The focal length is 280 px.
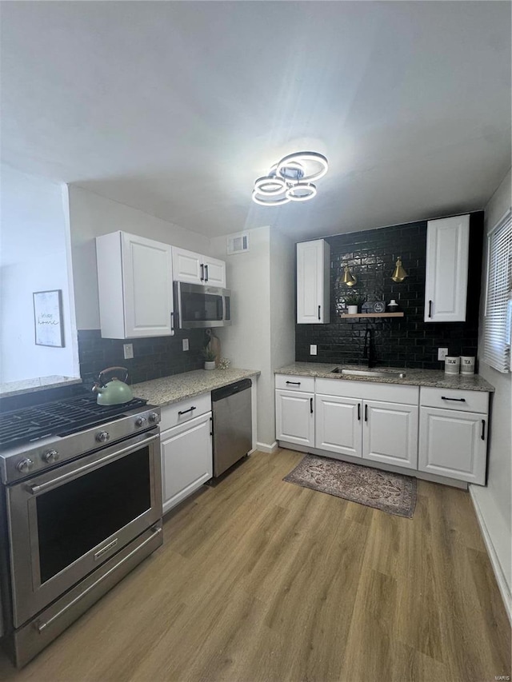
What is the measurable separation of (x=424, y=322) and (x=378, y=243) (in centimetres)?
100

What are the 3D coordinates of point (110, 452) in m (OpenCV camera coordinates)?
(-0.77, 0.59, 1.46)

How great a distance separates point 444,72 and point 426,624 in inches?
95.8

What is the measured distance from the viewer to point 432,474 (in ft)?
7.99

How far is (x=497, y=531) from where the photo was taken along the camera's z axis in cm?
176

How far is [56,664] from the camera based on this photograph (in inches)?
46.7

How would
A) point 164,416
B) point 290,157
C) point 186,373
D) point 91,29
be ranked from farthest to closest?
1. point 186,373
2. point 164,416
3. point 290,157
4. point 91,29

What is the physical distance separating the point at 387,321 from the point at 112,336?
275 centimetres

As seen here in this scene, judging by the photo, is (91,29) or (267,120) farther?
(267,120)

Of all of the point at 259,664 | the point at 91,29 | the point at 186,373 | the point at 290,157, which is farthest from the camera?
the point at 186,373

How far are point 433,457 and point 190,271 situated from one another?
2716 mm

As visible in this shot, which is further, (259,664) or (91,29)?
(259,664)

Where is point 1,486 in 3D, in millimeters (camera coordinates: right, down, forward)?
(-1039, 594, 1132)

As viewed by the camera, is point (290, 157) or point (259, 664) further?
point (290, 157)

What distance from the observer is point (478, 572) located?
1575mm

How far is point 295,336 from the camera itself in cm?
364

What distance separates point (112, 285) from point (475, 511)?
3180 millimetres

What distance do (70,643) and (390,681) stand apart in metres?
1.39

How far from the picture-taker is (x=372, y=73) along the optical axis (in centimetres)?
112

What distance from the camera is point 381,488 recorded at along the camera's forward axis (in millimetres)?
2377

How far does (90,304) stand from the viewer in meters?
2.12

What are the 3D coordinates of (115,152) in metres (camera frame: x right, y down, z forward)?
(-0.82, -1.10, 1.62)

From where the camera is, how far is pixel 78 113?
1.31 meters
